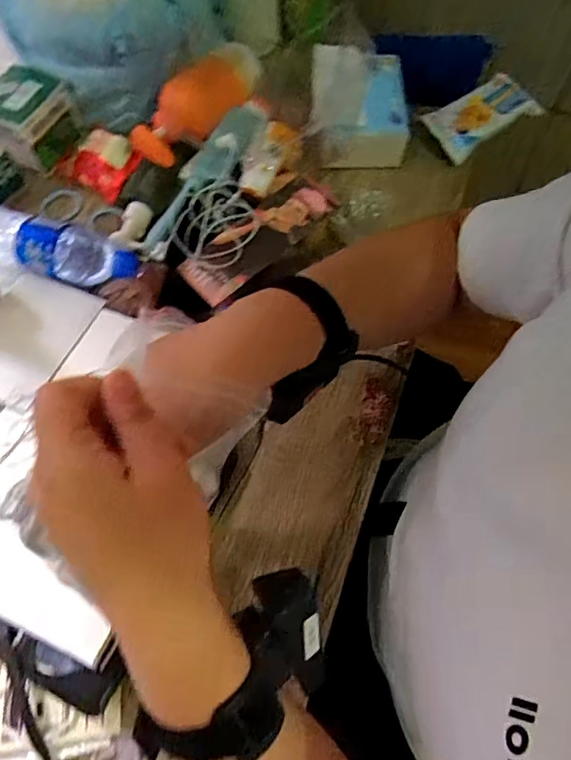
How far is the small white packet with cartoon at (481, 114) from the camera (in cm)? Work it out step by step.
Endpoints: (437, 142), (524, 89)
True span ≈ 12.8 cm
Span in the image = √((524 − 437)² + (142 − 89)²) = 102 px
Focal length ≈ 520 px
Distance from the camera = focal length × true span / span in the image = 520 × 12.8 / 102 = 65.3 cm
